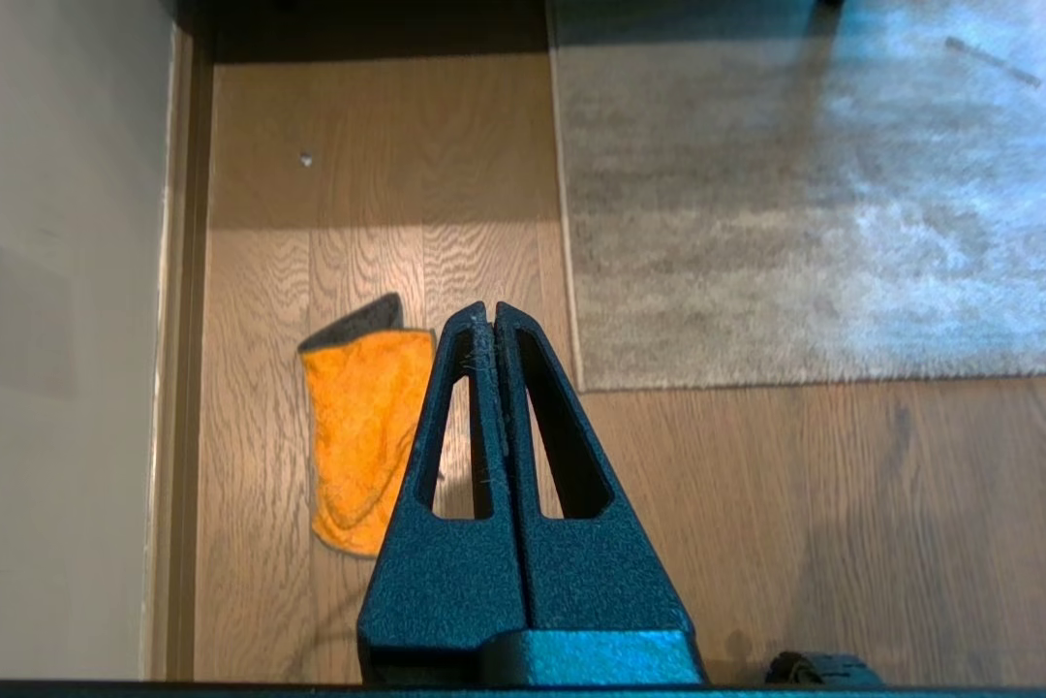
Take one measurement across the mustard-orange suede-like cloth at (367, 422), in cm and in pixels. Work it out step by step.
Actual size ≈ 22.6 cm
Edges: (367, 334), (367, 555)
Apparent size = 555 − 334 = 221 px
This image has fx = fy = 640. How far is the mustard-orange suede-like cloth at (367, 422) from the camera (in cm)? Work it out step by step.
Distance = focal length × actual size / apparent size = 640 × 22.6 / 221 = 65.4 cm
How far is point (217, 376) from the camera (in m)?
0.67
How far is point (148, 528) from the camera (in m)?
0.57
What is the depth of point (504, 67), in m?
0.73
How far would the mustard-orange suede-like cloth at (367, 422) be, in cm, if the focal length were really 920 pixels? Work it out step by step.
Distance = focal length × actual size / apparent size = 920 × 22.6 / 221 = 94.1 cm
